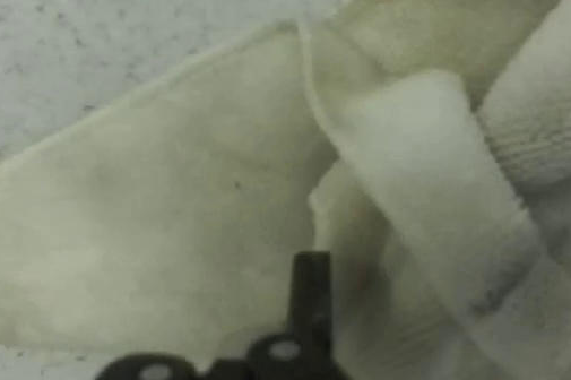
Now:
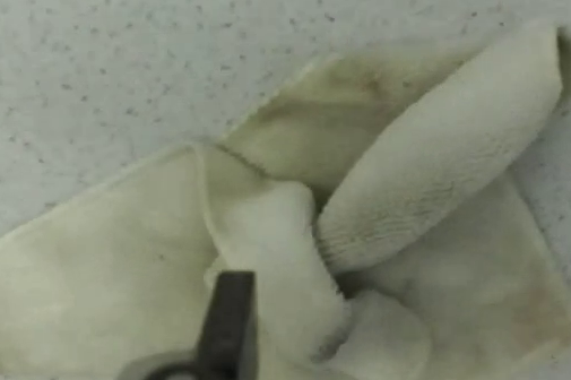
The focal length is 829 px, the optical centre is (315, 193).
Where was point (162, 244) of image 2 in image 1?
[236, 170]
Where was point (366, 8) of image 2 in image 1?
out of view
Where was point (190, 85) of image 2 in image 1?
out of view
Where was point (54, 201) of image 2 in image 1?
[94, 104]
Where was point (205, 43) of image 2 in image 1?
out of view
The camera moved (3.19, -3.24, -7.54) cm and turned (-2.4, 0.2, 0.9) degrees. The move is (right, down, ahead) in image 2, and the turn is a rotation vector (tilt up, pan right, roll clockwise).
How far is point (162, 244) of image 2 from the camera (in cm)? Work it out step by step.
Match in image 1: (236, 170)
Lens distortion: small
Corrected for the turn = (236, 170) rotated by (2.4, -0.2, -0.9) degrees = (232, 136)
Disparity in y = 136 − 244 = -108 px
Pixels from centre = 136 − 193 = -57 px
Depth = (focal length × move down − pixels from centre × move ahead) / disparity = (829 × (-3.24) − (-57) × (-7.54)) / (-108) = (-2685.96 − 429.78) / (-108) = -3115.74 / (-108) = 28.8 cm
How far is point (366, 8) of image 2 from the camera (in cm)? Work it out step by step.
Match in image 1: out of view, so can't triangulate
Depth ≈ 25.4 cm
